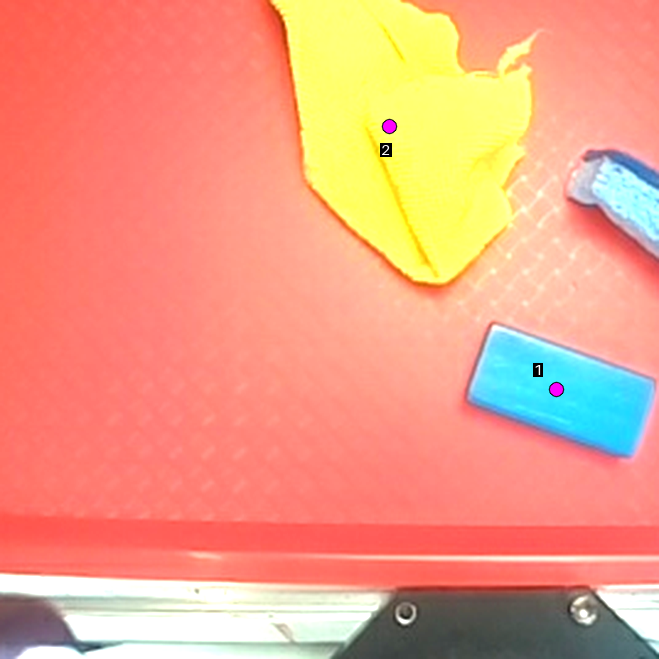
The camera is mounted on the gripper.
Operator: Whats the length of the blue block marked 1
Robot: approximately 2.4 in
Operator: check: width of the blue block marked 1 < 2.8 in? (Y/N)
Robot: Y
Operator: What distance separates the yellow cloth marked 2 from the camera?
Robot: approximately 10.4 in
